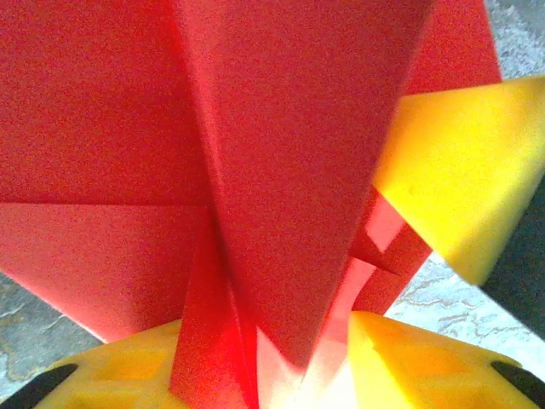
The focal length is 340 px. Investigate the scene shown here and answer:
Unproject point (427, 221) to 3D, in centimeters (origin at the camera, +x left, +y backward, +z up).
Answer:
(-2.8, -6.1, -0.3)

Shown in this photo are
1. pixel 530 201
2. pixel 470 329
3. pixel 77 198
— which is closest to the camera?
pixel 530 201

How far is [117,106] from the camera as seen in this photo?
67 millimetres

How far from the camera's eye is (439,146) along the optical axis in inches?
2.35

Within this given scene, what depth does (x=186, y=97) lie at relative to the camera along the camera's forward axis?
7.0 centimetres

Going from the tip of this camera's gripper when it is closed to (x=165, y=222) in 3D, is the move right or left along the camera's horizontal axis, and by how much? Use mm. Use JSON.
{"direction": "left", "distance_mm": 27}

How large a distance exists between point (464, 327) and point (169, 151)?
16.4 centimetres

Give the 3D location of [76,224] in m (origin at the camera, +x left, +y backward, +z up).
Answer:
(0.043, -0.071, -0.004)

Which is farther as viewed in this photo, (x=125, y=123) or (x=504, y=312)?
(x=504, y=312)

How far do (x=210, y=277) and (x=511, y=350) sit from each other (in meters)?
0.208

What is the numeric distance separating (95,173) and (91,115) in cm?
1.2

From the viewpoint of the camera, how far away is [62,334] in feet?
0.259

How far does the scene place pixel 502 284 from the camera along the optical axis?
0.054 metres

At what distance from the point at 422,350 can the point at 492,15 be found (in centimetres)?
10.5

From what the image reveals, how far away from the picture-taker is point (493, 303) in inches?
6.63

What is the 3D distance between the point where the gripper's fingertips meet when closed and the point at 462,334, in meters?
0.120

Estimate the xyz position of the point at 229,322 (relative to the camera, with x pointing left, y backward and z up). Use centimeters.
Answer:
(1.2, -8.4, -3.0)

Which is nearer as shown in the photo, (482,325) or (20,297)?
(20,297)

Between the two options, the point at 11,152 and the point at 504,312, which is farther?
the point at 504,312

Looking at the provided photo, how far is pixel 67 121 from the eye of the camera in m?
0.065

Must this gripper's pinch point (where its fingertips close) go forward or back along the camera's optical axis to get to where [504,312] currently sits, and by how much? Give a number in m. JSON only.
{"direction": "forward", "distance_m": 0.083}

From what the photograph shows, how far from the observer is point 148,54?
0.066m

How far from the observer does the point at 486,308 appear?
0.167m

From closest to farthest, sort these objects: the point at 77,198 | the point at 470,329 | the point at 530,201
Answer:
the point at 530,201 < the point at 77,198 < the point at 470,329

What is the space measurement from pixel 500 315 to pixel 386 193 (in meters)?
0.156

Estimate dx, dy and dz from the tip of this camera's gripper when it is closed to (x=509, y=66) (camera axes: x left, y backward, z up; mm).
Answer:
(-81, -24, 84)
